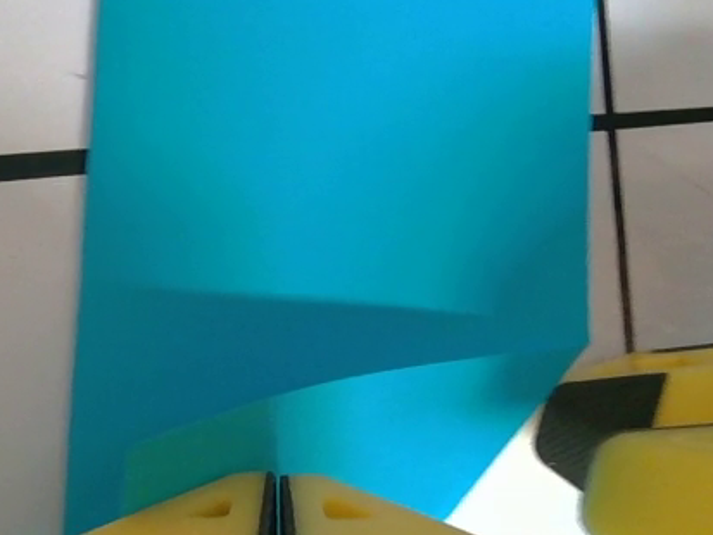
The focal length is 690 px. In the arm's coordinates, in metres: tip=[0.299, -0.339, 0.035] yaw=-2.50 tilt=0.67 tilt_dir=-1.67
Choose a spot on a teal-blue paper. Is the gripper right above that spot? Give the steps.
Teal-blue paper: pixel (335, 221)
Spot straight below the gripper: (218, 464)
Gap right in the picture: about 0.023 m
Gap up in the picture: about 0.040 m
Picture right, in the arm's axes = (cos(yaw), sin(yaw)) = (cos(-2.50), sin(-2.50)) = (-0.801, -0.598)
Picture up, in the arm's axes = (-sin(yaw), cos(yaw)) = (0.598, -0.801)
Move = gap right * picture right + gap up * picture up = 0.023 * (-0.801, -0.598) + 0.040 * (0.598, -0.801) = (0.005, -0.046) m
New position = tip + move = (0.299, -0.339) + (0.005, -0.046) = (0.304, -0.385) m
Distance to move = sqrt(0.005^2 + (-0.046)^2) = 0.046 m
Lined up (within 0.02 m)? 0.046 >= 0.02, so no
